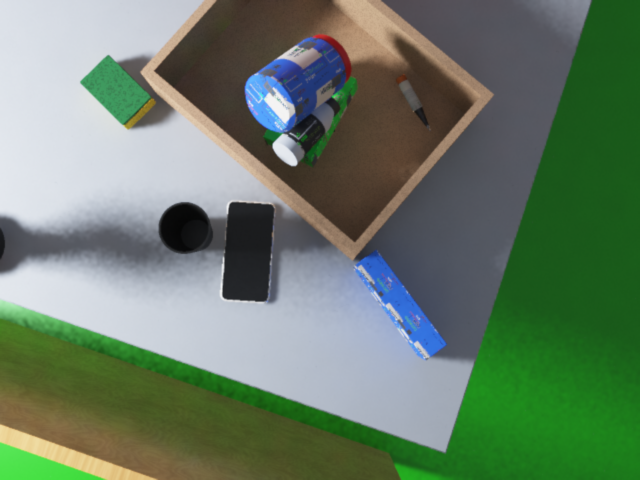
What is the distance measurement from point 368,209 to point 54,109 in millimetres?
513

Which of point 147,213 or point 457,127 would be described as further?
point 147,213

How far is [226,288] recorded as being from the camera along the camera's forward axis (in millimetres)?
1236

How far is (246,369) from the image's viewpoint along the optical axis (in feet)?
4.05

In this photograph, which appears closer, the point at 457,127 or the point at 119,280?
the point at 457,127

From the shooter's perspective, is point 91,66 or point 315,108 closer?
point 315,108

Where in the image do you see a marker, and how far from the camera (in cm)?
(412, 98), 124.8 cm

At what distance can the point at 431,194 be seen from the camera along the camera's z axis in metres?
1.26

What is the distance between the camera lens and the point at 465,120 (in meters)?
1.14

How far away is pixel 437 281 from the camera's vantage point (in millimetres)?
1245

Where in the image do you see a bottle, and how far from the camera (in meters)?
[306,133], 1.133 meters

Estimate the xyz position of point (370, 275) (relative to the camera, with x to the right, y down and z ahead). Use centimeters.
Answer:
(7.1, 5.0, 115.1)

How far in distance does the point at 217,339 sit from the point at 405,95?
0.47 meters

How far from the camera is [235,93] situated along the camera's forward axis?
1.27m

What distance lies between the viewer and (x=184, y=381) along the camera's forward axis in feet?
6.26

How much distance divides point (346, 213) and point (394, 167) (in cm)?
10.3

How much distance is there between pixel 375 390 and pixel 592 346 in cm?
87.9

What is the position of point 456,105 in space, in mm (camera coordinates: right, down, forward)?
(211, -208, 1258)

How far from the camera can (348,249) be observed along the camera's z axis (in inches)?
44.43
